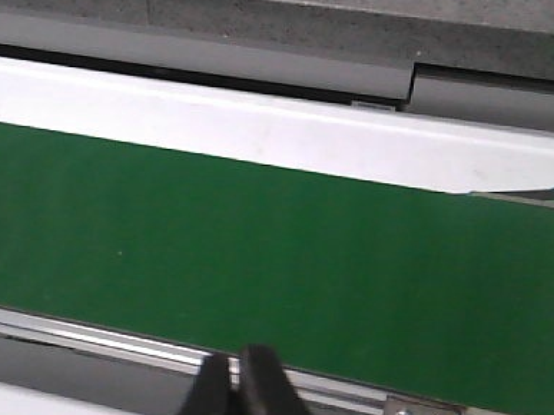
Query: i need the depth for the surface at (15, 13)
A. 0.611 m
B. 2.792 m
C. 1.306 m
Result: A. 0.611 m
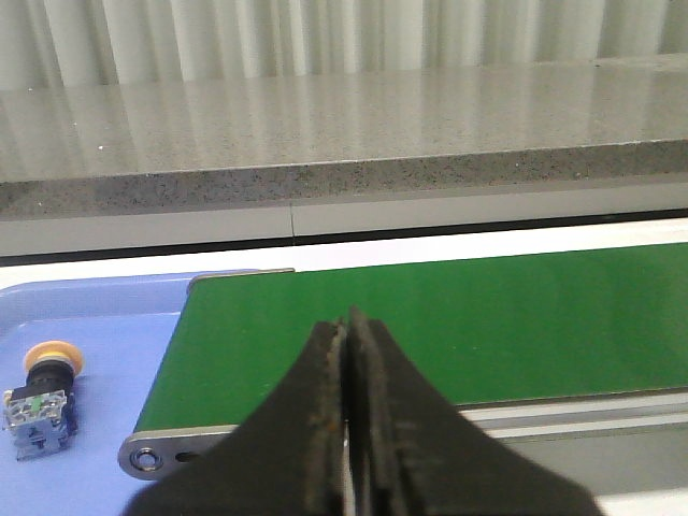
Query: i need the depth for the surface at (18, 275)
A. 1.028 m
B. 0.561 m
Result: B. 0.561 m
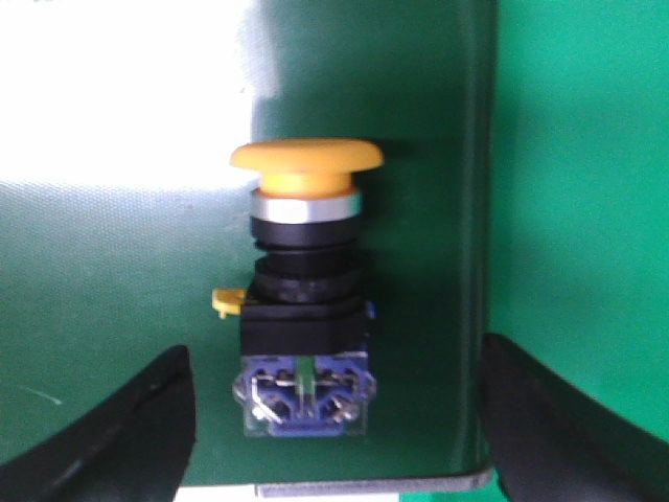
Query: i need the depth for the surface at (27, 482)
A. 0.009 m
B. 0.066 m
C. 0.034 m
D. 0.018 m
Result: B. 0.066 m
